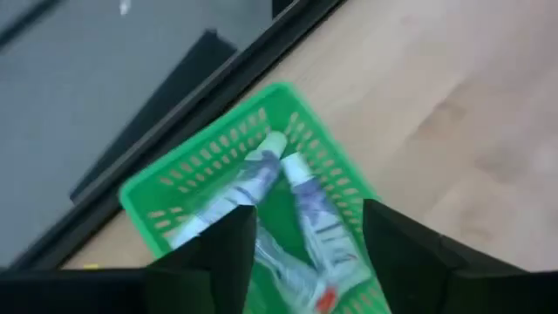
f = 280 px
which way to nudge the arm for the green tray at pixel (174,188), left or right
left
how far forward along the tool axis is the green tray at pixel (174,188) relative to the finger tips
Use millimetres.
58
